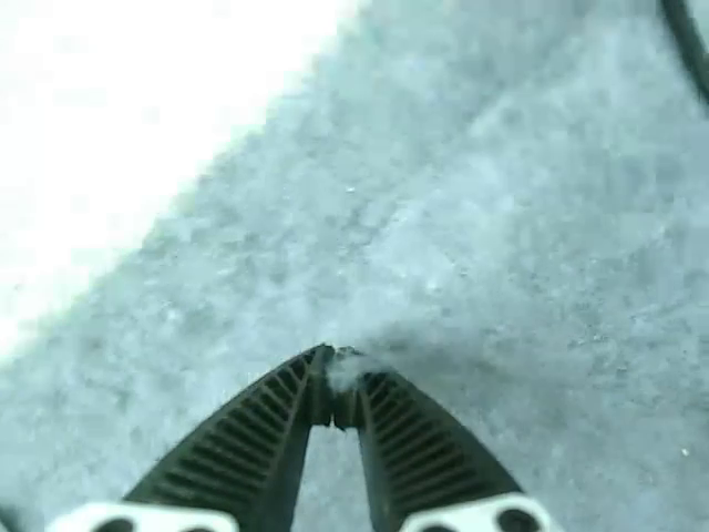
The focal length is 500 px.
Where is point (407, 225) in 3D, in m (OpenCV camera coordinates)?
(0.011, -0.011, 0.138)

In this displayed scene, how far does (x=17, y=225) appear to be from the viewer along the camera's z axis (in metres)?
0.142

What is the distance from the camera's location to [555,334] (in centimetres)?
15.0

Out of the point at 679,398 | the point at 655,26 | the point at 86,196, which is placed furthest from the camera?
the point at 679,398

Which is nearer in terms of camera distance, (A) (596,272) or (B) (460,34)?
(B) (460,34)

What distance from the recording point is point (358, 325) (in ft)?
0.497

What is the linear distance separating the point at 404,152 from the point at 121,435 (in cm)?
13.6

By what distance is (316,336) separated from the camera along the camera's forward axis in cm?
15.4

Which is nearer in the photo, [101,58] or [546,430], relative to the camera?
[101,58]

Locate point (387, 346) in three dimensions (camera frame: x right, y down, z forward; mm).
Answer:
(7, 25, 154)

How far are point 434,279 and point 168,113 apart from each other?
0.084 metres

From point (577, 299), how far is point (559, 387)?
3.1 cm

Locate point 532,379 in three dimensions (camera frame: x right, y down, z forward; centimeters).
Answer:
(5.2, 3.5, 15.7)

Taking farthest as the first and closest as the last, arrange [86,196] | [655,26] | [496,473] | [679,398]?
[679,398] → [86,196] → [655,26] → [496,473]

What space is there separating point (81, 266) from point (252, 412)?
0.083m

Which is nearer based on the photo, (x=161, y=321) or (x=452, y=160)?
(x=452, y=160)

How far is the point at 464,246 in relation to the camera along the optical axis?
0.139m

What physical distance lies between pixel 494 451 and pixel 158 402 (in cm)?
11.4

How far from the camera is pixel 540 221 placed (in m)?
0.136

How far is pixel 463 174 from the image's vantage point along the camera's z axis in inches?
5.16

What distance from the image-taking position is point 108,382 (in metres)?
0.164

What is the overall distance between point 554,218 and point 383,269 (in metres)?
0.049

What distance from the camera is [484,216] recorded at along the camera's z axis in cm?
13.6
